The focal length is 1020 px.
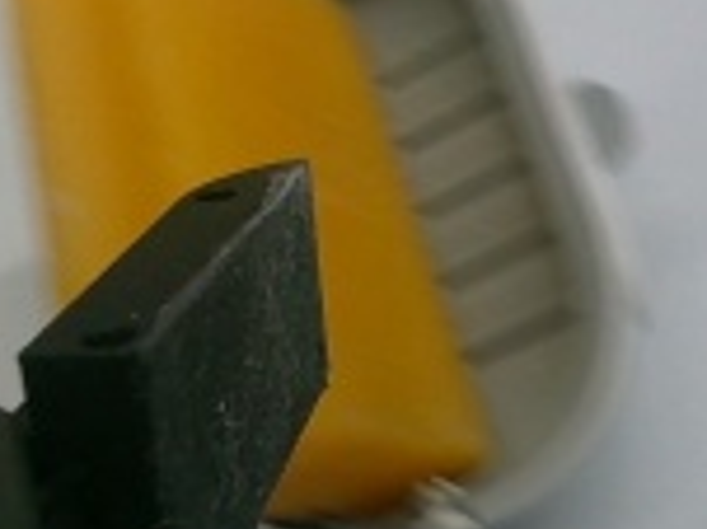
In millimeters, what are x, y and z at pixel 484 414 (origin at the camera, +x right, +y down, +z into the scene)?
(25, 28, 189)

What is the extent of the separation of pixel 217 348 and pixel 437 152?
0.134 m

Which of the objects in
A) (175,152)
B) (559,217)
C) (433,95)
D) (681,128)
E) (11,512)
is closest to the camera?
(11,512)

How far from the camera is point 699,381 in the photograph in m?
0.225

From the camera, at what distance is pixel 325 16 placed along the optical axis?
0.224m

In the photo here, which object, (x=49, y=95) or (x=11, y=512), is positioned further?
(x=49, y=95)

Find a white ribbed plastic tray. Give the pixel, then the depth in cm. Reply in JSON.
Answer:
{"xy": [512, 241], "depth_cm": 20.3}

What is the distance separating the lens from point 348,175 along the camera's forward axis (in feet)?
0.652

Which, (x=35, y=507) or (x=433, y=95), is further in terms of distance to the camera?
(x=433, y=95)

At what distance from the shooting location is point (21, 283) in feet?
0.839

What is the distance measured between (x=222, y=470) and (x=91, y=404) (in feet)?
0.049

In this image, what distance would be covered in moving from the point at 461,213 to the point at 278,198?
111 mm

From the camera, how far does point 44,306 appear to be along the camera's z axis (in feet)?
0.828

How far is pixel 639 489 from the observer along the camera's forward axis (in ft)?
0.710

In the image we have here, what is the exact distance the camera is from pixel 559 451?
0.174m

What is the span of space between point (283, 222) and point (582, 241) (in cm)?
10.1

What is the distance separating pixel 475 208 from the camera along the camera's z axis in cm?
20.8

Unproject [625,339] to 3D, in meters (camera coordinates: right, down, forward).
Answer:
(0.049, 0.014, 0.178)

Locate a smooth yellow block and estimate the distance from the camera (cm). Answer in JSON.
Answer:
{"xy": [203, 133], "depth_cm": 17.2}
